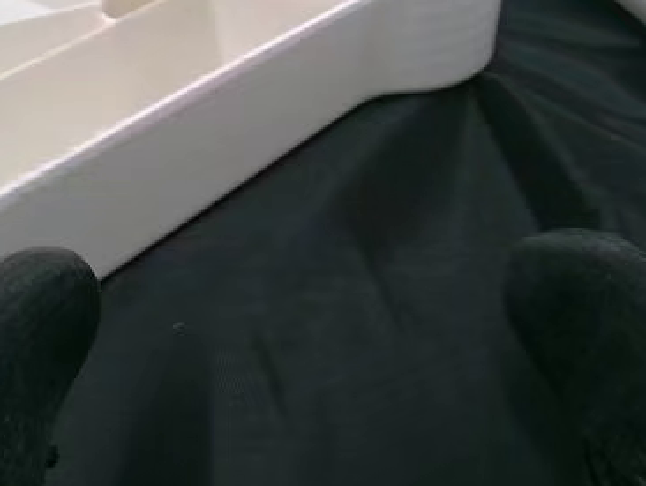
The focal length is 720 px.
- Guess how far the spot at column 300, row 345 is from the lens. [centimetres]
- About 14.2 centimetres from the camera.
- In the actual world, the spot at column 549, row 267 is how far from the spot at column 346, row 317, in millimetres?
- It's about 59 millimetres.
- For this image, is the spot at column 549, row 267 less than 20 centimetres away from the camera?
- yes
